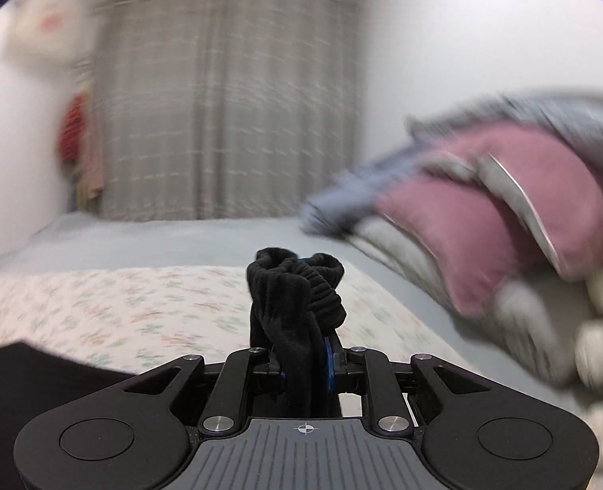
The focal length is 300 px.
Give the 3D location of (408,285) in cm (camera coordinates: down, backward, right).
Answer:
(8.6, -62.0, 23.3)

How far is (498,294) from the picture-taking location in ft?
1.172

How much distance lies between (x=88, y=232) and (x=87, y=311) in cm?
97.8

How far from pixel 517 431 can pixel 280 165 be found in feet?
8.003

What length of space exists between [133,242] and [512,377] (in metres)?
1.152

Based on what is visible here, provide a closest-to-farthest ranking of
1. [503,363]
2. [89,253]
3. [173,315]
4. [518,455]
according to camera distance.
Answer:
[518,455]
[503,363]
[173,315]
[89,253]

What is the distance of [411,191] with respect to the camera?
68.7 centimetres

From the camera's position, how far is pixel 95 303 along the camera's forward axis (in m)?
0.485

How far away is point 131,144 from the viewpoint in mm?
2081

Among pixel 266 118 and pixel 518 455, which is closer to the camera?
pixel 518 455

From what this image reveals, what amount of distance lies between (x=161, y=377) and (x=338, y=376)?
0.179 feet

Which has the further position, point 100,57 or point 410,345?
point 100,57

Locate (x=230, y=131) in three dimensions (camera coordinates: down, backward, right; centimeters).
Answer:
(-91.3, -222.3, -56.6)

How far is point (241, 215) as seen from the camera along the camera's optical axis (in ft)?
7.839

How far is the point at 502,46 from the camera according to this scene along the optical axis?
914 mm

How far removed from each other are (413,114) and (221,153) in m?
1.453

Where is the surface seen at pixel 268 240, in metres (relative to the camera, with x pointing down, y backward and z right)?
(-0.017, -1.046, -0.116)

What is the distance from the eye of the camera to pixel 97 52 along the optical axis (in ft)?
5.896

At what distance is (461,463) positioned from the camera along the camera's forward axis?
3.8cm

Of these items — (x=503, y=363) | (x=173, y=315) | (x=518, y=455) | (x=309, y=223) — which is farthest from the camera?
(x=309, y=223)

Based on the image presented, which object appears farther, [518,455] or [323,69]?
[323,69]

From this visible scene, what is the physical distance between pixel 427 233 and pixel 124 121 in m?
2.484

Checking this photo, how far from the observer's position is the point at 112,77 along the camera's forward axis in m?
1.902
